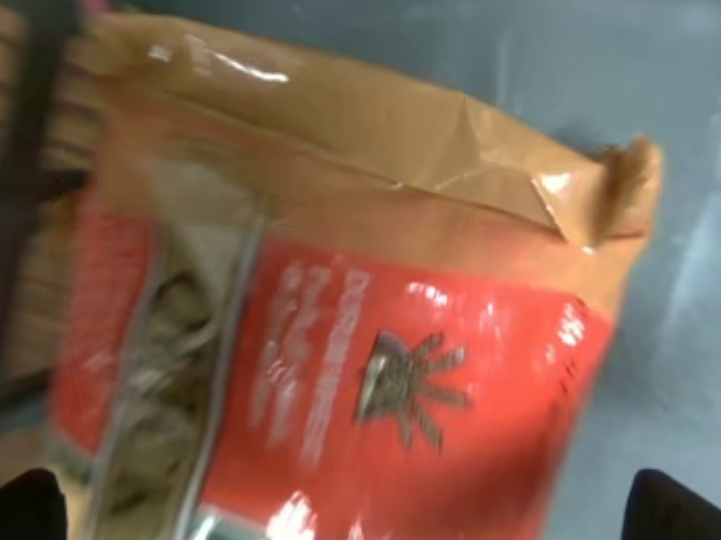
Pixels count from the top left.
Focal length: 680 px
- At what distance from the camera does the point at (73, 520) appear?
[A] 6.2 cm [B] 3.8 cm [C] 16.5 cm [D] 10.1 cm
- [D] 10.1 cm
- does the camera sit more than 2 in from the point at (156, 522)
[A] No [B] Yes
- [B] Yes
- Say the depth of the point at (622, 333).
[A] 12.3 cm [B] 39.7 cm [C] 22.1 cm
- [A] 12.3 cm
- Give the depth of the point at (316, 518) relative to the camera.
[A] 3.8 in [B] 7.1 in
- [A] 3.8 in
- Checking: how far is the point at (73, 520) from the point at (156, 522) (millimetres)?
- 14 mm
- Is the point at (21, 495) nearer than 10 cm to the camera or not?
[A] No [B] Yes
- [B] Yes
